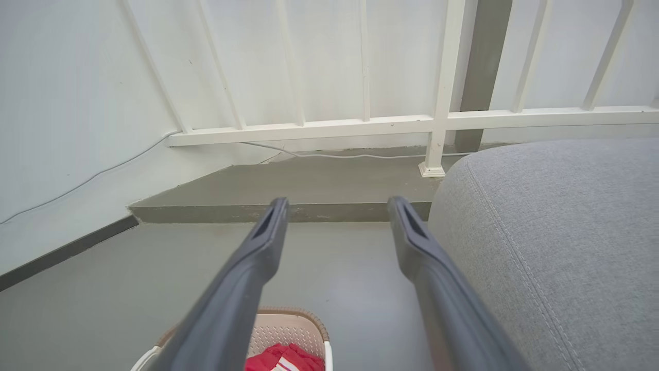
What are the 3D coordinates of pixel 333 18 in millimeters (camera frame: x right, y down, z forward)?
(13, -509, 763)

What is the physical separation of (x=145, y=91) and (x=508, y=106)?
1.14 metres

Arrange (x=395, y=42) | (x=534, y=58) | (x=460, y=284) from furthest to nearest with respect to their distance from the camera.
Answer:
(x=395, y=42) > (x=534, y=58) > (x=460, y=284)

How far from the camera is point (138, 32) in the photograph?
65.7 centimetres

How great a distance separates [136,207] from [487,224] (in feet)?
3.28

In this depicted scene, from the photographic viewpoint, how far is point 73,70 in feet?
2.03

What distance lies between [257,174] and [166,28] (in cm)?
51.1

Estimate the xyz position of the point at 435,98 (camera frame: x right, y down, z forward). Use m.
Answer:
(0.283, -0.228, 0.664)

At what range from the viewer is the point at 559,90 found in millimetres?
664

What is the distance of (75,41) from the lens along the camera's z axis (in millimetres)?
599

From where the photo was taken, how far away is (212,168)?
963 millimetres

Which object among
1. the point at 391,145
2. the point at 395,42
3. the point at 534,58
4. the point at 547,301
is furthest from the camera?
the point at 391,145

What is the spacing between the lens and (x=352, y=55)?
2.686 feet

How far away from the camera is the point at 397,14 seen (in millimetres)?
727

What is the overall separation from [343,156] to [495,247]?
27.32 inches

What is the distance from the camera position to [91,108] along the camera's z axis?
2.210ft

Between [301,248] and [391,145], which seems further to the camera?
[391,145]

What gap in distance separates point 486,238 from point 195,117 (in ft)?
2.94

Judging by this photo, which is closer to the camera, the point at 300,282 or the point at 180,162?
the point at 300,282

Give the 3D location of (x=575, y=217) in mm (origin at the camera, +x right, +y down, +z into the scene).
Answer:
(253, 34, 249)

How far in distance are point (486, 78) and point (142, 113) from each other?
42.75 inches

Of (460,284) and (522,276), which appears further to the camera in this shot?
(522,276)

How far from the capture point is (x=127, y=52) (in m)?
0.68
